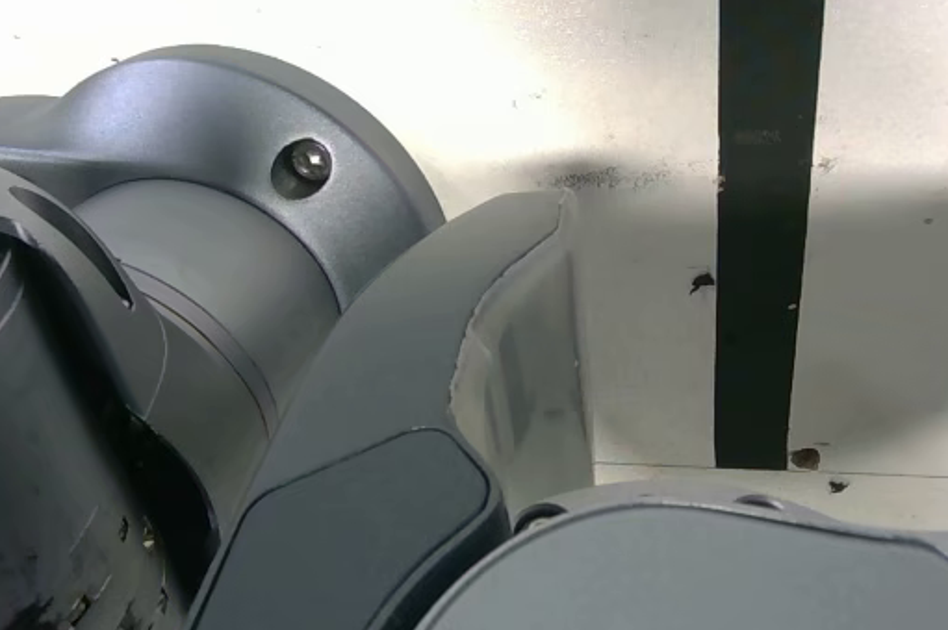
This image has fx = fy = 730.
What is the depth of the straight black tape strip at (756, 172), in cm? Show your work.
Actual span ≈ 2.0 cm
Edge pixels: (719, 170), (810, 177)
Span in the image = √((810 - 719)² + (177 - 170)²) = 91 px
Depth = focal length × actual span / span in the image = 730 × 2.0 / 91 = 16.0 cm
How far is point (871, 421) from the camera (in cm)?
19.3
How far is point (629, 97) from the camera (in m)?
0.15
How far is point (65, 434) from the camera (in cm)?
9.5
